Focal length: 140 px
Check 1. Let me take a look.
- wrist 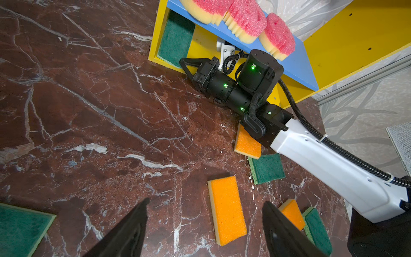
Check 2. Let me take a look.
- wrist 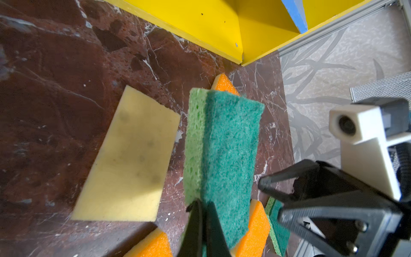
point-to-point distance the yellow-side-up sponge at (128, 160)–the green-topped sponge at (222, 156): 0.098 meters.
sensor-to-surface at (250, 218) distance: 0.280 meters.
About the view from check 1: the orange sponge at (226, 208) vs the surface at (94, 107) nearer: The surface at (94, 107).
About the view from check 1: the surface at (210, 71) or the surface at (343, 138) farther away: The surface at (343, 138).
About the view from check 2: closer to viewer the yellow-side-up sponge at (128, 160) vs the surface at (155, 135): The yellow-side-up sponge at (128, 160).
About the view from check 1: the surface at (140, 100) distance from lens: 0.318 meters.
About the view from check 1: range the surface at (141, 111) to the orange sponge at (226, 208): 0.271 meters.
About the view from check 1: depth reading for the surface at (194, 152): 0.342 meters.
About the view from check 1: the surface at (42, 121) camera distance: 0.230 meters.
